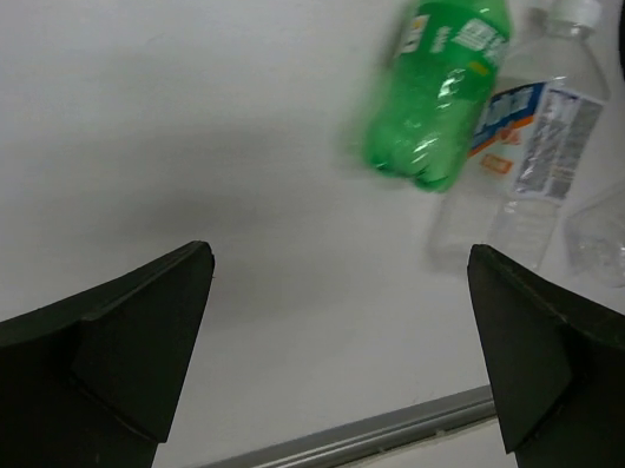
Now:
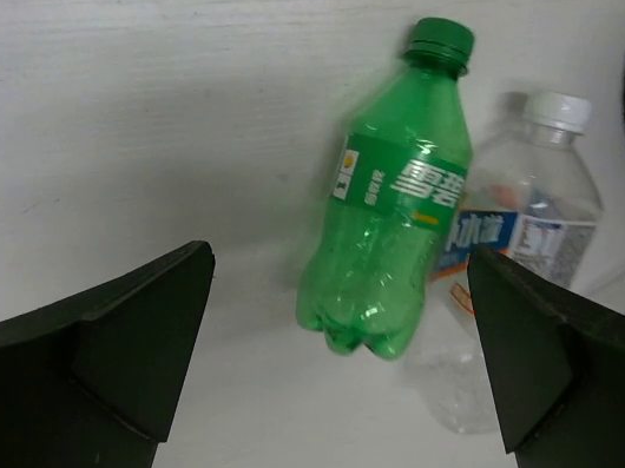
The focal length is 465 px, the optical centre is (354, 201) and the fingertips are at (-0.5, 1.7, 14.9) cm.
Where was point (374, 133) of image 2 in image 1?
[441, 1]
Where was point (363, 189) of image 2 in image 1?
[431, 42]
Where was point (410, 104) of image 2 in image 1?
out of view
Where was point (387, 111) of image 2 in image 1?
out of view
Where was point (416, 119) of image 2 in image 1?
out of view
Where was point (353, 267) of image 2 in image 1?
[412, 113]
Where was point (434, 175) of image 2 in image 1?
[488, 32]
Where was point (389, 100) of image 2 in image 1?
out of view
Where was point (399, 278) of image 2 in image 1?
[449, 124]
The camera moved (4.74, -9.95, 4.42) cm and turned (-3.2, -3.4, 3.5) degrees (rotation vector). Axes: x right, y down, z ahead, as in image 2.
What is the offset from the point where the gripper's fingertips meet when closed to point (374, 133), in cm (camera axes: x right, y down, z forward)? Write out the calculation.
Match in image 1: (441, 1)
Lens distortion: small
With the camera's turn undone = (441, 1) rotated by (3.2, 3.4, -3.5) degrees = (459, -39)
Disparity in y = -39 − 133 = -172 px
Pixels from centre = -39 − 201 = -240 px
Depth = (focal length × move down − pixels from centre × move ahead) ÷ disparity = (465 × (-9.95) − (-240) × 4.42) ÷ (-172) = (-4626.75 − (-1060.8)) ÷ (-172) = -3565.95 ÷ (-172) = 20.7 cm
Right of the camera = (x − centre x) × depth ÷ focal length = (374 − 354) × 20.7 ÷ 465 = 0.9 cm
Down from the camera = (y − centre y) × depth ÷ focal length = (133 − 201) × 20.7 ÷ 465 = -3.0 cm
Offset = (right, down, depth) − fingertips = (0.9, -3.0, 20.7) − (-0.5, 1.7, 14.9) = (1.4, -4.7, 5.8) cm
Between the fingers? no
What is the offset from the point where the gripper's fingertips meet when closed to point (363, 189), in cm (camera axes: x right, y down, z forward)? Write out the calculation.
Match in image 1: (431, 42)
Lens distortion: small
With the camera's turn undone = (431, 42) rotated by (3.2, 3.4, -3.5) degrees = (451, 5)
Disparity in y = 5 − 189 = -184 px
Pixels from centre = 5 − 201 = -196 px
Depth = (focal length × move down − pixels from centre × move ahead) ÷ disparity = (465 × (-9.95) − (-196) × 4.42) ÷ (-184) = (-4626.75 − (-866.32)) ÷ (-184) = -3760.43 ÷ (-184) = 20.4 cm
Right of the camera = (x − centre x) × depth ÷ focal length = (363 − 354) × 20.4 ÷ 465 = 0.4 cm
Down from the camera = (y − centre y) × depth ÷ focal length = (189 − 201) × 20.4 ÷ 465 = -0.5 cm
Offset = (right, down, depth) − fingertips = (0.4, -0.5, 20.4) − (-0.5, 1.7, 14.9) = (0.9, -2.2, 5.5) cm
Between the fingers? no
